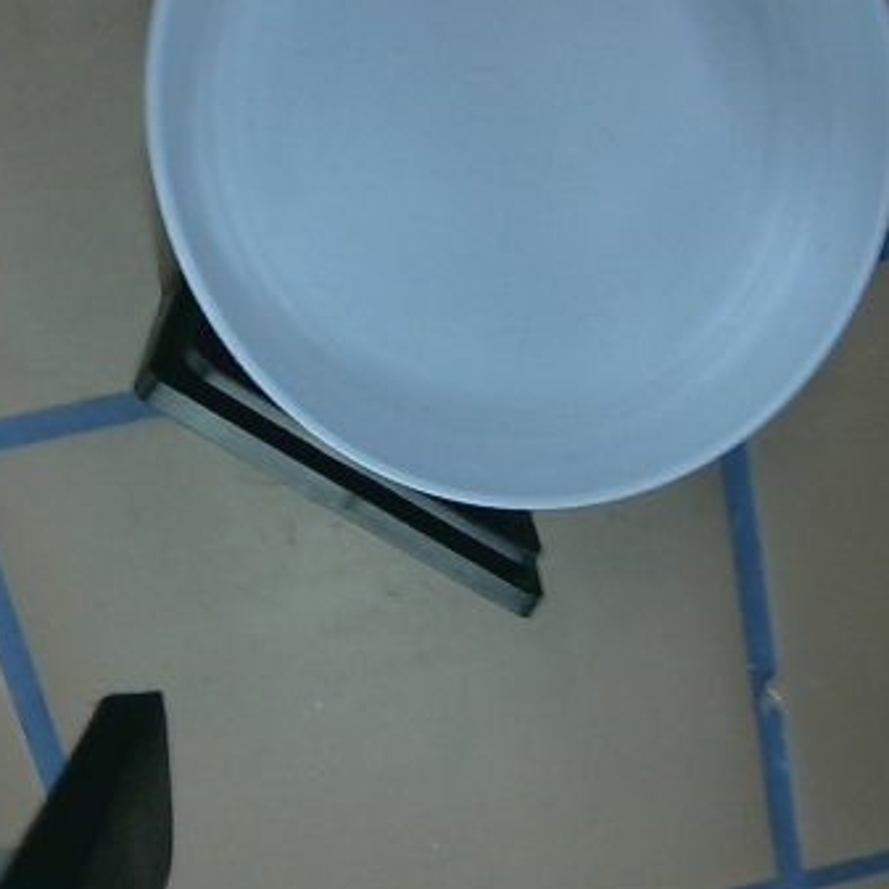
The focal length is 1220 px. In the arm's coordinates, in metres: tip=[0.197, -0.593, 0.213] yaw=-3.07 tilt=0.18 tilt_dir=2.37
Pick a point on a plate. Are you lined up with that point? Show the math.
Plate: pixel (526, 61)
Spot straight below the gripper: (405, 328)
Gap right in the image ≈ 0.037 m
Gap up in the image ≈ 0.072 m
Image right, in the arm's axes = (cos(yaw), sin(yaw)) = (cos(-3.07), sin(-3.07)) = (-0.997, -0.072)
Image up, in the arm's axes = (-sin(yaw), cos(yaw)) = (0.072, -0.997)
Move = gap right × image right + gap up × image up = 0.037 × (-0.997, -0.072) + 0.072 × (0.072, -0.997) = (-0.032, -0.074) m
Goal = tip + move = (0.197, -0.593) + (-0.032, -0.074) = (0.165, -0.667) m
Length of the move = √((-0.032)² + (-0.074)²) = 0.081 m
Lined up (within 0.02 m)? 0.081 ≥ 0.02, so no
